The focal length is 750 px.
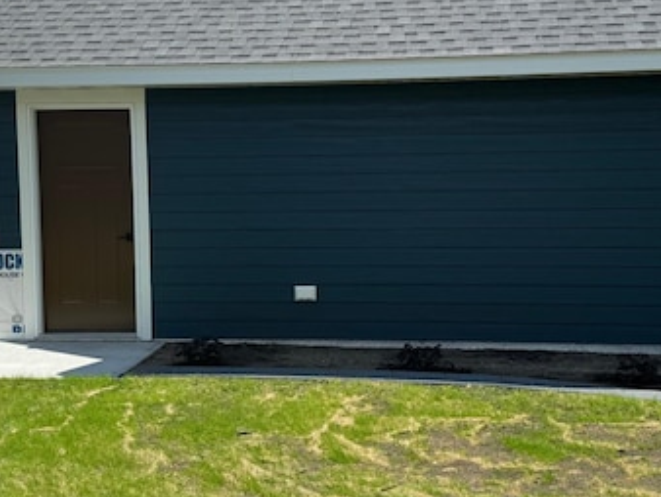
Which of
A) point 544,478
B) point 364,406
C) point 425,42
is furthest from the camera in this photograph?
point 425,42

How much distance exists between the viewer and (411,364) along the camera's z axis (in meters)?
6.53

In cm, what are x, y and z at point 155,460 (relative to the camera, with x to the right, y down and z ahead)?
(-103, 124, 455)

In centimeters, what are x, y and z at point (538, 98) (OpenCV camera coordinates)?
(196, -141, 699)

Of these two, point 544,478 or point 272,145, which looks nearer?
point 544,478

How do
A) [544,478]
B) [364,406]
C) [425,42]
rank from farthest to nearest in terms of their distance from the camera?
1. [425,42]
2. [364,406]
3. [544,478]

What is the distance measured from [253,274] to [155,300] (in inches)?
41.5

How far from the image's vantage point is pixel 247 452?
466 cm

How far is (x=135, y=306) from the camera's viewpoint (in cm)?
782

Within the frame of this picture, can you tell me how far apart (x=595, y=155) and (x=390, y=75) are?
2.06 meters

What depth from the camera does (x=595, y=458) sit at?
4508mm

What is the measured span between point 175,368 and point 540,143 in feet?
12.9

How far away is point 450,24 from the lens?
7.14m

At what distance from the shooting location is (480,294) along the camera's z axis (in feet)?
23.9

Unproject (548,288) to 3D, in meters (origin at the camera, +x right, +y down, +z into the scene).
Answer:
(2.08, 0.37, 7.20)

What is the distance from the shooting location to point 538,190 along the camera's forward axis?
7086 mm

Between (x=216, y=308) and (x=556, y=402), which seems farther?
(x=216, y=308)

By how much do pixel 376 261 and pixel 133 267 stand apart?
252 centimetres

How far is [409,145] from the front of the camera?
7.21m

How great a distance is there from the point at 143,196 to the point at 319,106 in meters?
1.99

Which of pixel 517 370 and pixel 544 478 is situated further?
pixel 517 370

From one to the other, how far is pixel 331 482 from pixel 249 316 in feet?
11.6

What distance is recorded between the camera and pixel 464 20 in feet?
23.5
